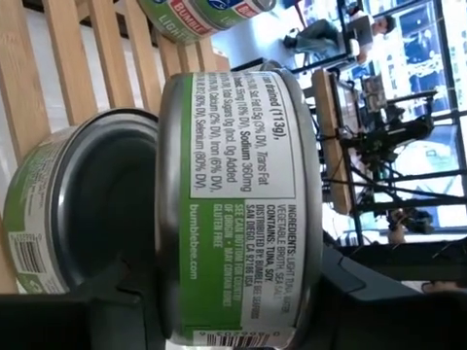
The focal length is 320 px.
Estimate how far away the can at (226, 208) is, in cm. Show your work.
Actual size ≈ 3.4 cm
Opposite edges: (156, 208), (321, 208)
Size in the image = 321 - 156 = 165 px
Depth = focal length · actual size / size in the image = 320 · 3.4 / 165 = 6.6 cm
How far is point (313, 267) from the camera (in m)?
0.065
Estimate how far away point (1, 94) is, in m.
0.119
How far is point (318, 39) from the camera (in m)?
3.273
